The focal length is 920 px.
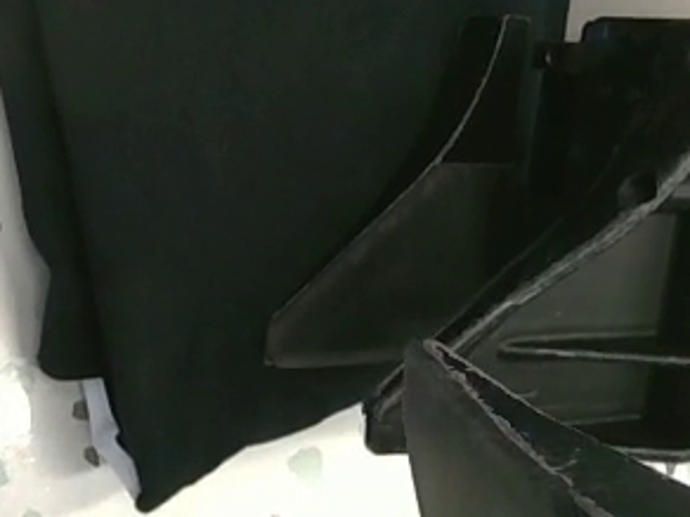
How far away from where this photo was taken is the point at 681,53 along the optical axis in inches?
8.67

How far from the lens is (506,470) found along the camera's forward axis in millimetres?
99

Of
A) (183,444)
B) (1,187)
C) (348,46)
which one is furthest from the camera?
(348,46)

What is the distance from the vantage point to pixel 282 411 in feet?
0.846

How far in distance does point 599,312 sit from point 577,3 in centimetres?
9.6

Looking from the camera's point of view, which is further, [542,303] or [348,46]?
[348,46]

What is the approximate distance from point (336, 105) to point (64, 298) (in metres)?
0.106

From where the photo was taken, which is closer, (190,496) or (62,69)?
(62,69)

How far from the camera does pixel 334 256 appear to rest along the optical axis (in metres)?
0.258

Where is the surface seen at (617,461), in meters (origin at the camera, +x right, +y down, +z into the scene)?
(0.028, 0.021, 0.100)

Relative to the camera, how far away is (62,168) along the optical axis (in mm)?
214

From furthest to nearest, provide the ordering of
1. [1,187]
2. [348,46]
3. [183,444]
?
1. [348,46]
2. [183,444]
3. [1,187]

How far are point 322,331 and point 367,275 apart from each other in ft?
0.064

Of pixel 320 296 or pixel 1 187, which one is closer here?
pixel 1 187

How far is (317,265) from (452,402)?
148 millimetres

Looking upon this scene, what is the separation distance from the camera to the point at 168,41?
23.6 centimetres

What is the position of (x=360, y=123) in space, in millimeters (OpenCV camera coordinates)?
(4, -41, 283)

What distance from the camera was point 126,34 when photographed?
0.738 ft

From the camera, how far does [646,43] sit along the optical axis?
0.233m

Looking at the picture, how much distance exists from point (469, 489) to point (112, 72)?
14.9 centimetres

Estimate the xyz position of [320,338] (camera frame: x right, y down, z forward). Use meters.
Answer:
(-0.007, 0.021, 0.246)

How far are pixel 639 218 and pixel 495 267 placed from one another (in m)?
0.063

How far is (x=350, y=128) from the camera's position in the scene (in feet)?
0.921
